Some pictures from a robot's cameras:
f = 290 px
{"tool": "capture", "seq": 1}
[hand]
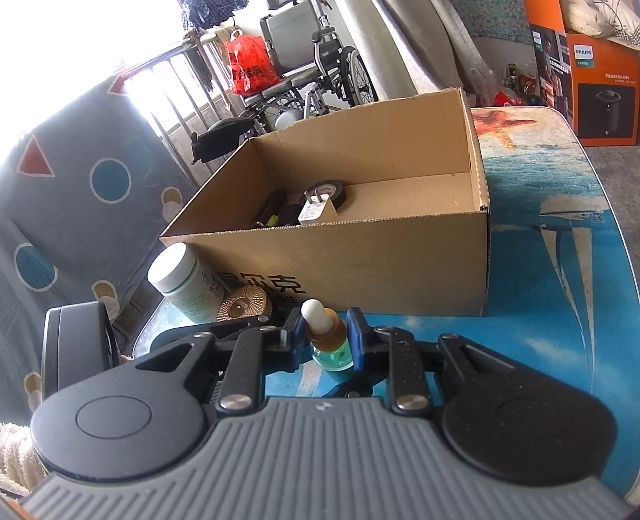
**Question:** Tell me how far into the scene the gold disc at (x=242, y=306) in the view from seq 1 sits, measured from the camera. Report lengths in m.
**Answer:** Close to 0.269 meters.

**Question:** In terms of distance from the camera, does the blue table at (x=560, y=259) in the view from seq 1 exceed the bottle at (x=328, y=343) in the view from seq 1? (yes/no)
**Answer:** Yes.

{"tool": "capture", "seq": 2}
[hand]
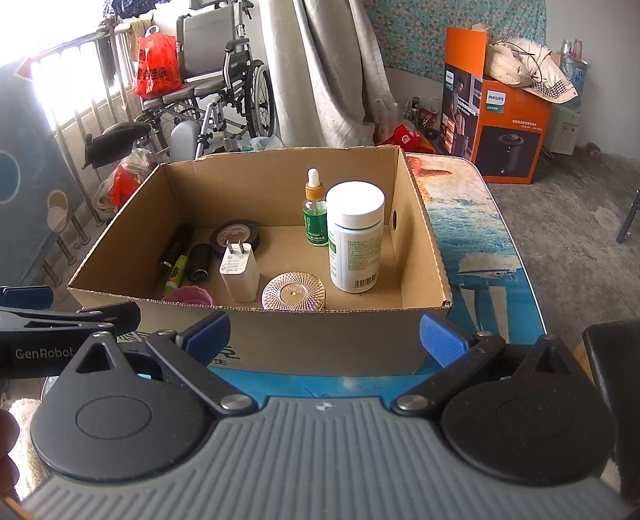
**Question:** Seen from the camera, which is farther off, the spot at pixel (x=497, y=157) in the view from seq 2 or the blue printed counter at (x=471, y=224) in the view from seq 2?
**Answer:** The more distant is the spot at pixel (x=497, y=157) in the view from seq 2.

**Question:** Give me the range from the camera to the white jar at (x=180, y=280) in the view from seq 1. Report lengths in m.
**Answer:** Roughly 0.253 meters.

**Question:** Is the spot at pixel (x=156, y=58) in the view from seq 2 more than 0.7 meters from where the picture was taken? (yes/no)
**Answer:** Yes.

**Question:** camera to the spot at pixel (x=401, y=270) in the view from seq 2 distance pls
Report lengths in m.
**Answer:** That's 0.314 meters.

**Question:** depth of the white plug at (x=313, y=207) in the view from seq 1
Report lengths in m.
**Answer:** It's 0.333 meters away.

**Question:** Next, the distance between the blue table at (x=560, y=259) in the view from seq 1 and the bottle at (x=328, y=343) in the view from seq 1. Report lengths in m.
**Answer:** Looks like 0.233 meters.

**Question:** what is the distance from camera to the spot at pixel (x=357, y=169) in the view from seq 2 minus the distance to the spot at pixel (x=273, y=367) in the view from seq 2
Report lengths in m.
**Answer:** Around 0.099 meters, I think.

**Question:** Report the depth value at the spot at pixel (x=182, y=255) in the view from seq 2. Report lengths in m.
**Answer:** Close to 0.360 meters.

